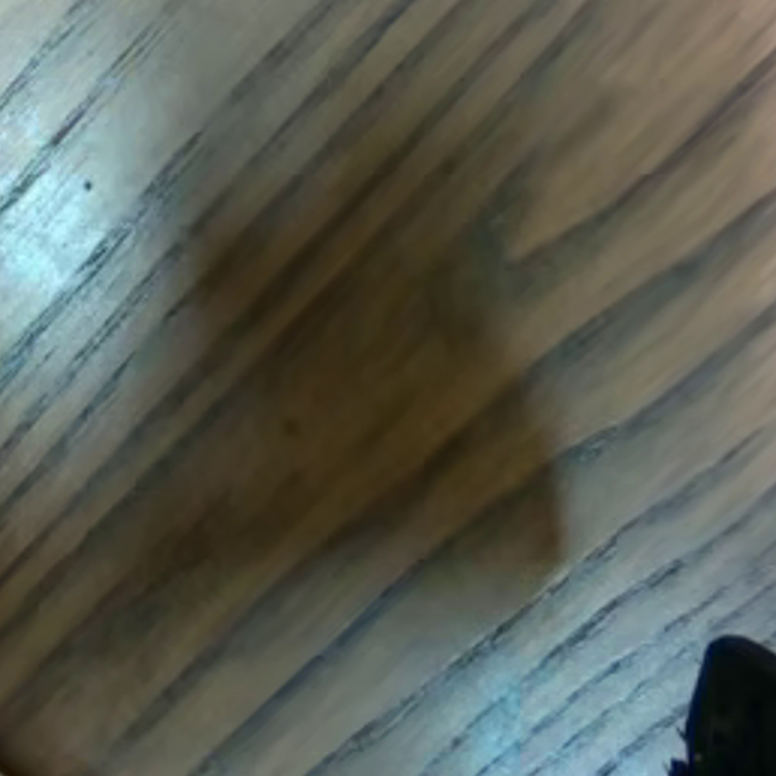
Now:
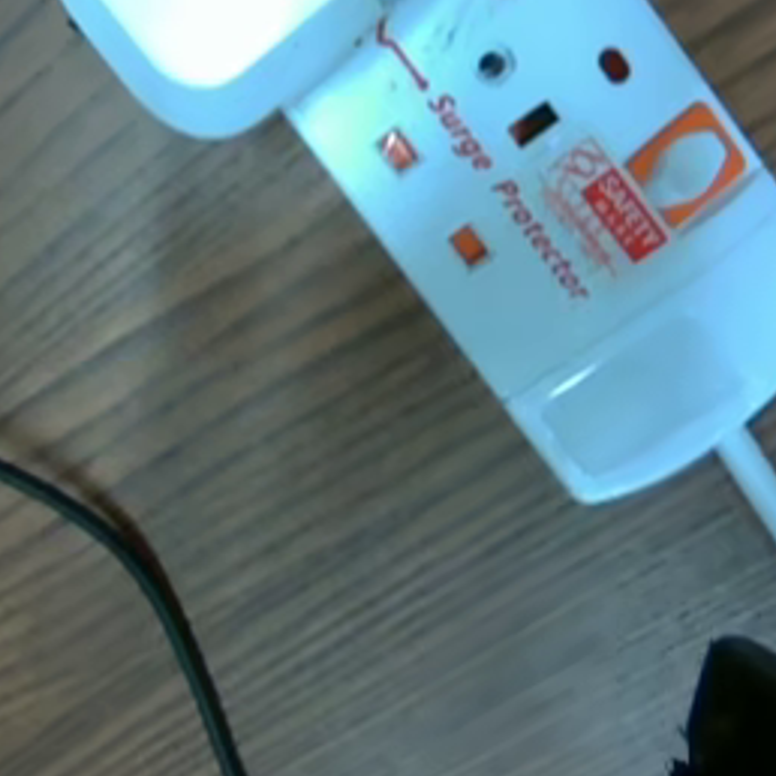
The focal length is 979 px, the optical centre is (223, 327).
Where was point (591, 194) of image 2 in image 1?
out of view
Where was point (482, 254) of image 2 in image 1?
out of view
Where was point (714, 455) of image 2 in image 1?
out of view
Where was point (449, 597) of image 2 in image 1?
out of view
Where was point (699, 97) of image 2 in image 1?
out of view
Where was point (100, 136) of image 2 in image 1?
out of view
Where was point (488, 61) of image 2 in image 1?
out of view
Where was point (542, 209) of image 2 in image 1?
out of view
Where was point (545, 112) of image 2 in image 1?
out of view
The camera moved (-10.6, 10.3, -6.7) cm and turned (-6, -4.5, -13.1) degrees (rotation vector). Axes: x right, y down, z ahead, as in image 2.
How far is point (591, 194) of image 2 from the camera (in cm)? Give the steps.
In image 1: out of view, so can't triangulate
Depth ≈ 18.2 cm
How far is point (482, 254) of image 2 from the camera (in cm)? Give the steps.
In image 1: out of view, so can't triangulate
Depth ≈ 18.8 cm
